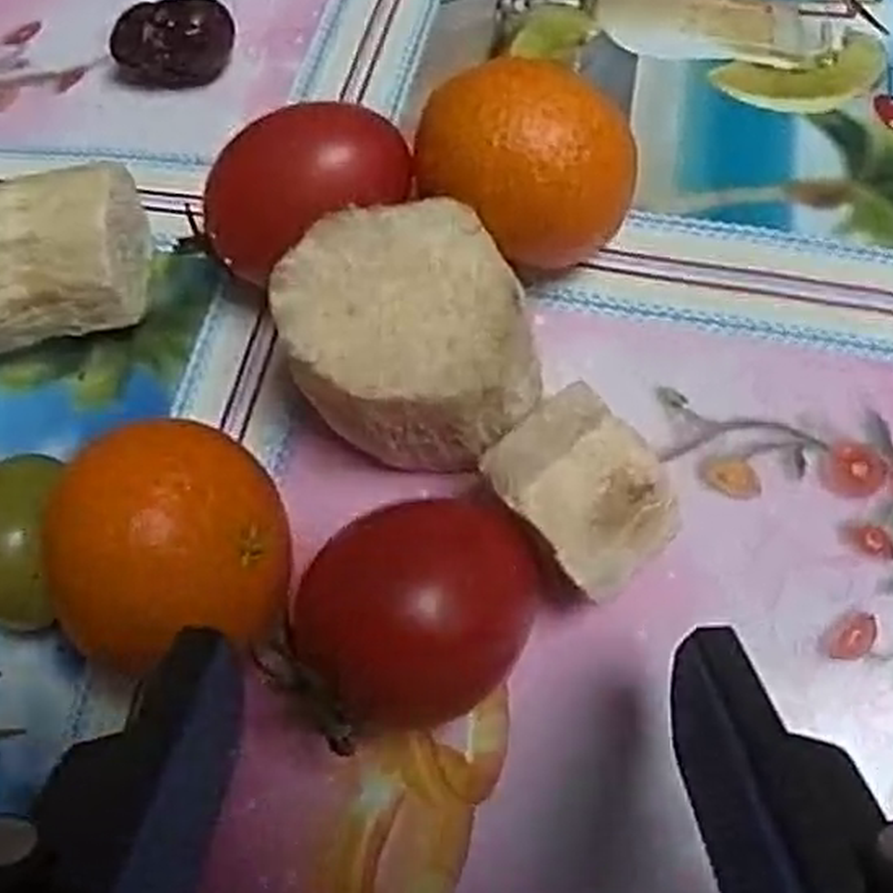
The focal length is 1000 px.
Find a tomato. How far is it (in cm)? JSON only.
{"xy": [295, 165], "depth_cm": 14.6}
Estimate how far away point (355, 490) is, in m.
0.151
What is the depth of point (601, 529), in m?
0.124
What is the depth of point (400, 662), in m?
0.116
